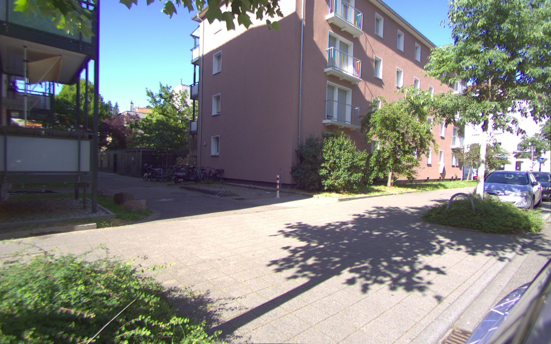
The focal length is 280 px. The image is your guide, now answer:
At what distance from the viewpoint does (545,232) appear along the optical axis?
7069 millimetres

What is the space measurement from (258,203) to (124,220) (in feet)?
15.1

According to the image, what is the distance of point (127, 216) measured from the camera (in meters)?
6.73

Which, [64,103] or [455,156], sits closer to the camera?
[455,156]

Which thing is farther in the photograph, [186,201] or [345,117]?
[345,117]

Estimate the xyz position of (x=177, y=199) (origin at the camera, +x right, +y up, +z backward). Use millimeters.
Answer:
(-3530, -1099, -10687)

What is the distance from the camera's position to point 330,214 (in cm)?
826

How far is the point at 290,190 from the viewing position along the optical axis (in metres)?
13.5

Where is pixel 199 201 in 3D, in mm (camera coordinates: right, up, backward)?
(-2653, -1141, -10463)

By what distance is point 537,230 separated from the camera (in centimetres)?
719

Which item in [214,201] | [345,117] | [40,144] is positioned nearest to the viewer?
[40,144]

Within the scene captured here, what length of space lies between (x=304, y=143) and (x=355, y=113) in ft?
16.5

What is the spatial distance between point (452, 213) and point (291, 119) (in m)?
8.48

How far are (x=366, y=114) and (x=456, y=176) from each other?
20.8 meters

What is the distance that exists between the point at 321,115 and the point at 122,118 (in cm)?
3774

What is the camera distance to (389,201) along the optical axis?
38.2 ft

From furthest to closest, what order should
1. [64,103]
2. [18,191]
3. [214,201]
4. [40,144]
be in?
1. [64,103]
2. [18,191]
3. [214,201]
4. [40,144]

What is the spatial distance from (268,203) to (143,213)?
4.20 meters

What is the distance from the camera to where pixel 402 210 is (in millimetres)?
9379

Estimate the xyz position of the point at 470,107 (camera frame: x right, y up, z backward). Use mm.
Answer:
(5722, 1693, -8210)

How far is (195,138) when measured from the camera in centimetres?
2258

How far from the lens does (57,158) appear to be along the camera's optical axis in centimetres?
616

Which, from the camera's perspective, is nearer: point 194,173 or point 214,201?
point 214,201
